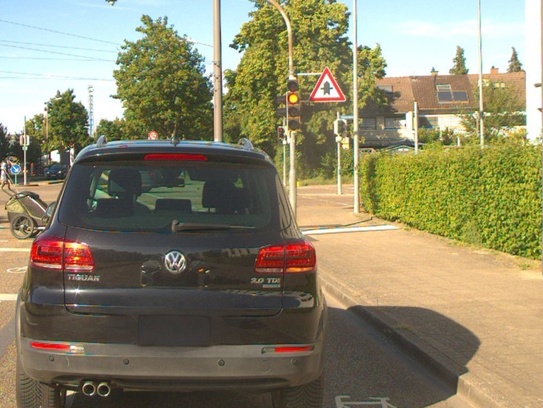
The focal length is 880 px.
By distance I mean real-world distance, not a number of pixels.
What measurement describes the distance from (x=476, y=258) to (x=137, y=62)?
56.6m

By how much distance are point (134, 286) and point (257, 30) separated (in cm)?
4700

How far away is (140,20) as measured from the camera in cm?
6804

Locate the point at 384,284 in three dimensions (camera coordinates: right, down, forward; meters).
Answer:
(1.35, 0.92, 10.81)

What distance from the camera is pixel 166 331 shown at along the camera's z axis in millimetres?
4591

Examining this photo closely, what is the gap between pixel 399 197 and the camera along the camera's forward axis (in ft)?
66.1

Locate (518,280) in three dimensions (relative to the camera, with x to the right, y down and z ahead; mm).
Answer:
(2922, 859, 10806)

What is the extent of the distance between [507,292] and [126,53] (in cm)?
5969

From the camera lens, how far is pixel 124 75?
69.1 m

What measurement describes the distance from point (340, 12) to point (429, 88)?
28330 millimetres

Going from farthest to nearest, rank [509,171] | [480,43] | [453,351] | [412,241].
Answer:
[480,43] > [412,241] > [509,171] > [453,351]

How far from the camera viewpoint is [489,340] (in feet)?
24.5

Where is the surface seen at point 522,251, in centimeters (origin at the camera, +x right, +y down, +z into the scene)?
(378, 68, 1379)

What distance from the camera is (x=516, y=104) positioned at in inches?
2473

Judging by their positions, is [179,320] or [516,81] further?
[516,81]

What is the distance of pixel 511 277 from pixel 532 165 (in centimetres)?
229

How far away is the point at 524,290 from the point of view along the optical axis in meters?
10.2

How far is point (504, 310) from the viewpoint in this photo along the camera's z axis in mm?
8825

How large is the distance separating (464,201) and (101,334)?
11.7 m

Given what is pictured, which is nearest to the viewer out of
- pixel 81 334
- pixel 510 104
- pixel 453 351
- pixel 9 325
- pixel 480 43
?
pixel 81 334

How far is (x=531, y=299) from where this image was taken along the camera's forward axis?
31.1ft

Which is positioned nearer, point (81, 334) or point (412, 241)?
point (81, 334)

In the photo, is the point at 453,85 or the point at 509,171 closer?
the point at 509,171
